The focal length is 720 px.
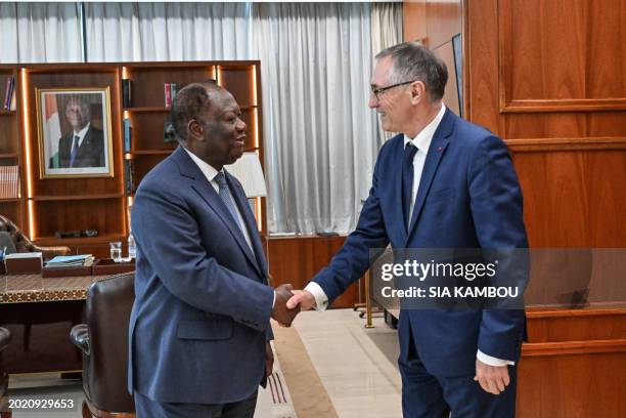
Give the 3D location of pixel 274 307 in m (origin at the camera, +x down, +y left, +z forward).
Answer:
(0.29, 0.11, 2.09)

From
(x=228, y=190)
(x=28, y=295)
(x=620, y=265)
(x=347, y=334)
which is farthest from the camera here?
(x=347, y=334)

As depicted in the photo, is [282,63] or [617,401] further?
[282,63]

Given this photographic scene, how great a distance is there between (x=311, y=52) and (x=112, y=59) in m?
2.08

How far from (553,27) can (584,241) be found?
825 millimetres

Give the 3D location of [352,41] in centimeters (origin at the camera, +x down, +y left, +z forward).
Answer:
(-180, -42, 772)

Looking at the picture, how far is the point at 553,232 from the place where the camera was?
108 inches

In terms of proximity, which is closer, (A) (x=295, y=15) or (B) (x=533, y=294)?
(B) (x=533, y=294)

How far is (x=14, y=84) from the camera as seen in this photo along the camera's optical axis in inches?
274

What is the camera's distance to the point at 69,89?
7.07 metres

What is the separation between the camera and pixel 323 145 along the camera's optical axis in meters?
7.73

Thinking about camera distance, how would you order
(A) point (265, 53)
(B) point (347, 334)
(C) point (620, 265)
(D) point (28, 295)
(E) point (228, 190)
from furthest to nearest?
(A) point (265, 53)
(B) point (347, 334)
(D) point (28, 295)
(C) point (620, 265)
(E) point (228, 190)

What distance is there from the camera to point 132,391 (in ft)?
6.73

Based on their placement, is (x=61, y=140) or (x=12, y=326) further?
(x=61, y=140)

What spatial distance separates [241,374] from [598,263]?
154cm

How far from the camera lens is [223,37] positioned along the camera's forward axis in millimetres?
7582

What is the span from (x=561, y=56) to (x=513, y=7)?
0.87 ft

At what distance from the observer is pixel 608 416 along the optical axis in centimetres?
282

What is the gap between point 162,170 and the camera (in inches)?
77.5

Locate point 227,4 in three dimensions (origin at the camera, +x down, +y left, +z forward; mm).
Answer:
(-2141, 896, 7543)

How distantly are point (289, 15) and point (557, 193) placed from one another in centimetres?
540

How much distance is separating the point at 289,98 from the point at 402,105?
5682 mm

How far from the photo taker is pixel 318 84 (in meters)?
7.72
